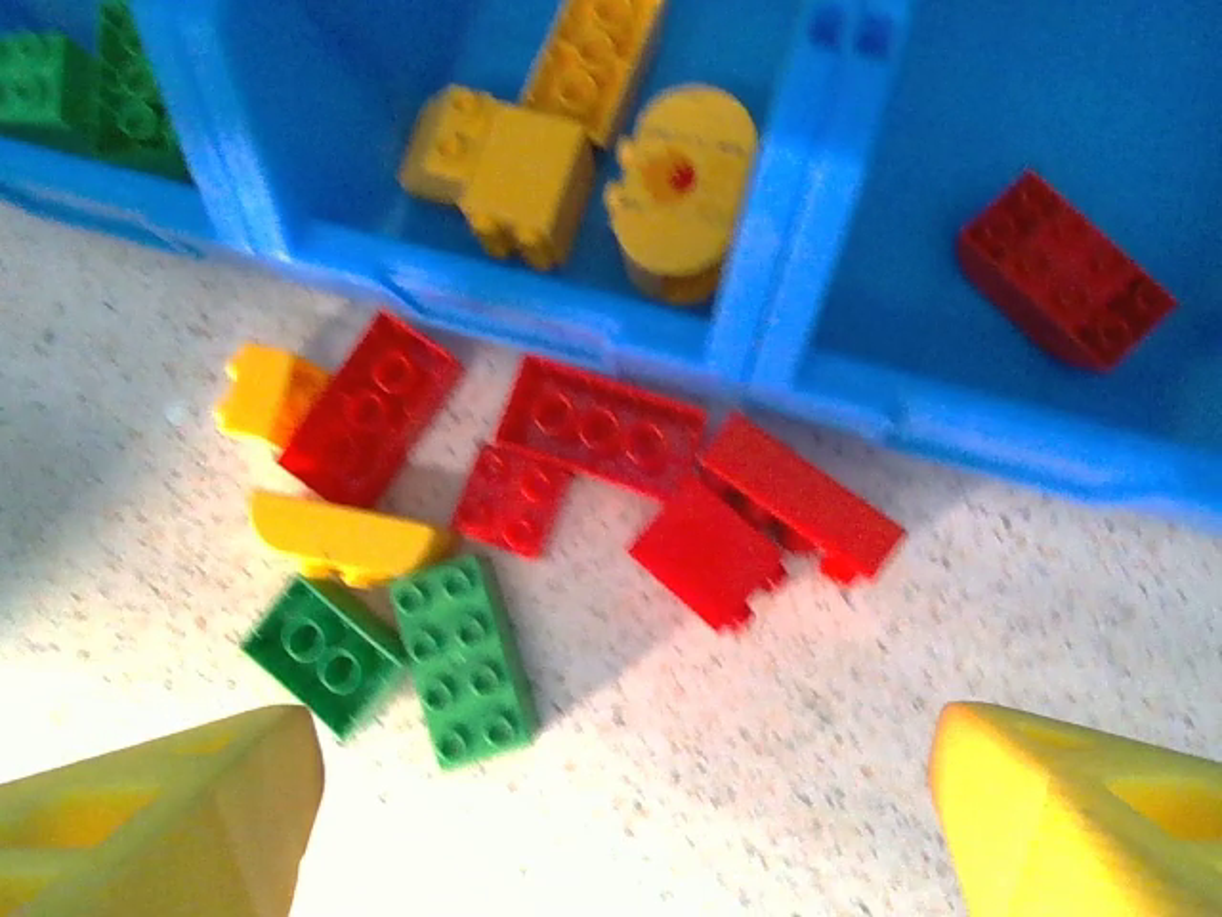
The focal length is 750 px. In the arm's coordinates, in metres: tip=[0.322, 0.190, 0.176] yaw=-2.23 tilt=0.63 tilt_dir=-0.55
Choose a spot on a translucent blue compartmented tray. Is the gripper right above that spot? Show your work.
Translucent blue compartmented tray: at (779, 230)
Going straight down, the gripper lands at: (661, 647)
Error right in the picture ≈ 0.032 m
Error up in the picture ≈ 0.101 m
Picture right, in the arm's axes = (cos(yaw), sin(yaw)) = (cos(-2.23), sin(-2.23)) = (-0.612, -0.790)
Picture up, in the arm's axes = (-sin(yaw), cos(yaw)) = (0.790, -0.612)
Move = error right × picture right + error up × picture up = 0.032 × (-0.612, -0.790) + 0.101 × (0.790, -0.612) = (0.060, -0.087) m
New position = tip + move = (0.322, 0.190) + (0.060, -0.087) = (0.382, 0.103) m
Length of the move = √(0.060² + (-0.087)²) = 0.106 m
Lined up (within 0.02 m)? 0.106 ≥ 0.02, so no
